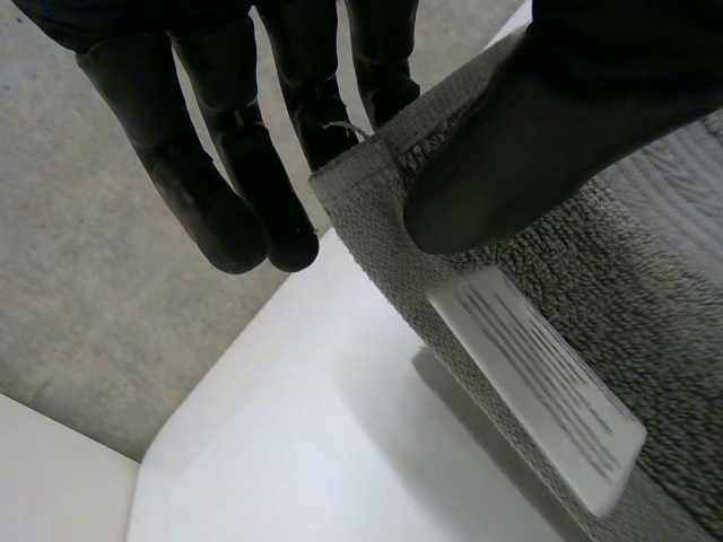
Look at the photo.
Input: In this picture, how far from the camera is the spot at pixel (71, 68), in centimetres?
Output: It's about 44.5 centimetres away.
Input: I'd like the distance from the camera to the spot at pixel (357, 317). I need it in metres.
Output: 0.343 metres or so.
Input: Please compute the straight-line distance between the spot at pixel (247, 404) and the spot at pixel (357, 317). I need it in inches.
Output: roughly 5.3 inches
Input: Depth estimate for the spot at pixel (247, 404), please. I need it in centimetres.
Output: About 38.9 centimetres.
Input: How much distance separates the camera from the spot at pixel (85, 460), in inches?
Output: It's roughly 18.5 inches from the lens.
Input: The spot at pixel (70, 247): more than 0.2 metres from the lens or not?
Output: Yes
